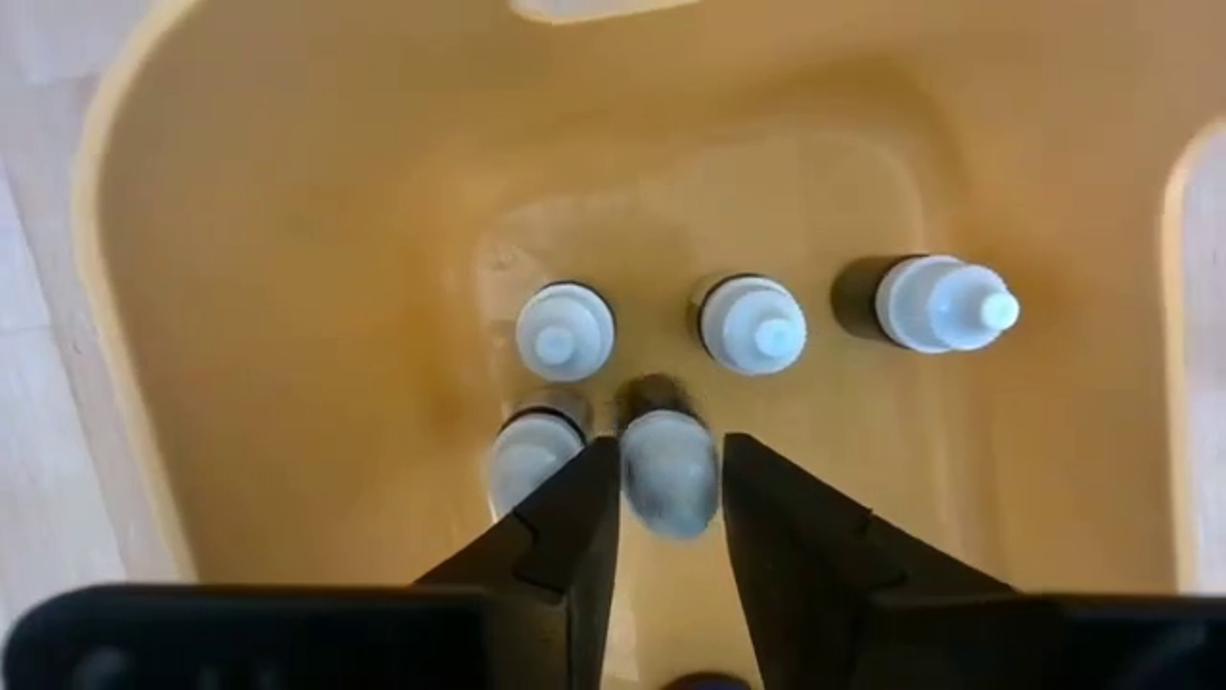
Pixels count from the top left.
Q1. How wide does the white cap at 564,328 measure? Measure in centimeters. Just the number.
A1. 1.8

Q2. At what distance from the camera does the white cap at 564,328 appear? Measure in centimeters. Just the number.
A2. 11.2

